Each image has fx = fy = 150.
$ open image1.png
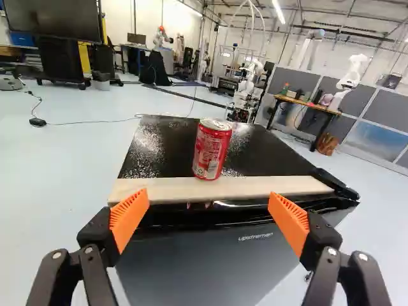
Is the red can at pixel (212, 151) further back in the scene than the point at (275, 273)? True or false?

False.

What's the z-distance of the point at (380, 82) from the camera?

2548 mm.

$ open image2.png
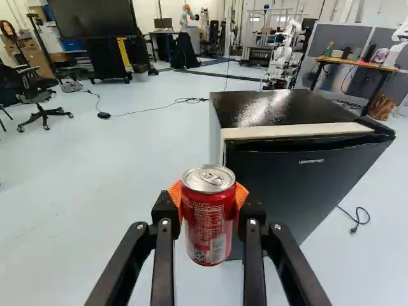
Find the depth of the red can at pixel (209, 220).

146 mm.

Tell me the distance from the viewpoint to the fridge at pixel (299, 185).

477 mm.

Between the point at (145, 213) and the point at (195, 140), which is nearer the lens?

The point at (145, 213).

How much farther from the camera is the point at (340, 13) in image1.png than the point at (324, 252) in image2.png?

4612 mm.

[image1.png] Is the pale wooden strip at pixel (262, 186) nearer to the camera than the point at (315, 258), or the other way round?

The point at (315, 258).

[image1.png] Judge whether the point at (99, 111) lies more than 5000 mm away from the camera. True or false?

False.

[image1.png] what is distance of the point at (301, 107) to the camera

3139 mm.

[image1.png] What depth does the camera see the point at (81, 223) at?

927 mm.

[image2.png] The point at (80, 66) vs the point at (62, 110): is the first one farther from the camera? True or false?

True.

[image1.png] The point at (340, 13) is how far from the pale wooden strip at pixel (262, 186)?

9134 mm.

